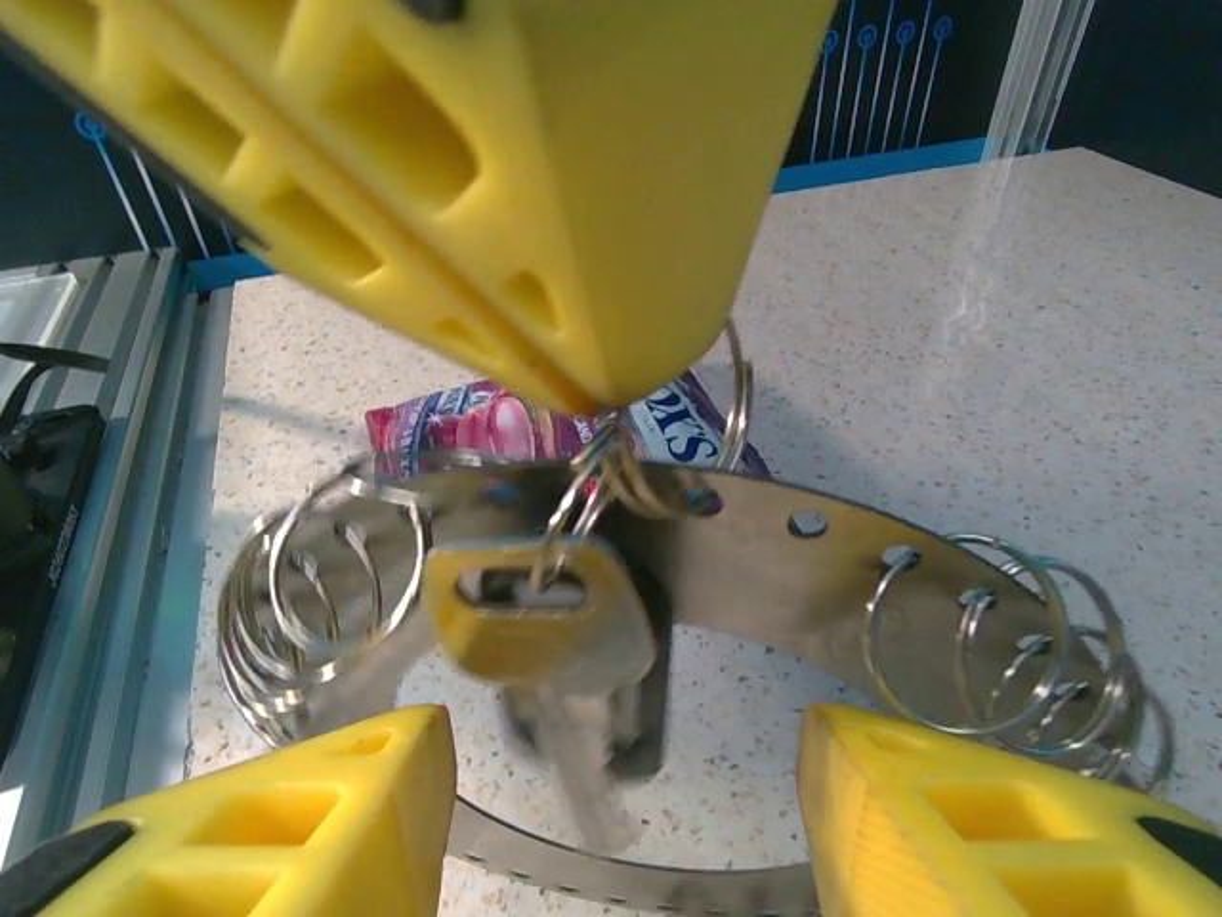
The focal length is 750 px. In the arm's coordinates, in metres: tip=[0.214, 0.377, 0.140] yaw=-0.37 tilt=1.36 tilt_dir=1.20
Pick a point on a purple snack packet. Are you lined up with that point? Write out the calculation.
Purple snack packet: at (676, 425)
Spot straight below the gripper: (625, 743)
Offset right in the picture ≈ 0.023 m
Offset up in the picture ≈ 0.202 m
Picture right, in the arm's axes = (cos(yaw), sin(yaw)) = (cos(-0.37), sin(-0.37)) = (0.932, -0.362)
Picture up, in the arm's axes = (-sin(yaw), cos(yaw)) = (0.362, 0.932)
Move = offset right × picture right + offset up × picture up = 0.023 × (0.932, -0.362) + 0.202 × (0.362, 0.932) = (0.095, 0.180) m
Target = tip + move = (0.214, 0.377) + (0.095, 0.180) = (0.309, 0.557) m
Distance to move = √(0.095² + 0.180²) = 0.204 m
Lined up (within 0.02 m)? 0.204 ≥ 0.02, so no
